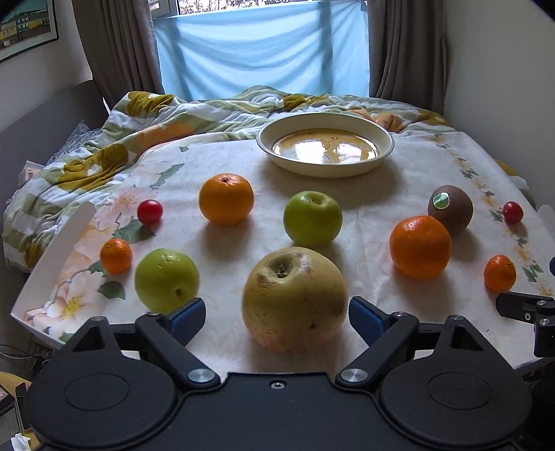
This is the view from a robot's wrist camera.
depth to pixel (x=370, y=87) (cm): 121.4
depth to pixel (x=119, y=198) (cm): 32.5
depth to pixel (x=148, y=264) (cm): 17.2
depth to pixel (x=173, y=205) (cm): 29.7
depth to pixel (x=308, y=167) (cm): 27.7
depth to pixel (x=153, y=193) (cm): 32.2
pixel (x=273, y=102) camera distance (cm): 102.3
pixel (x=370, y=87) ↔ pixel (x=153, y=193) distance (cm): 139.5
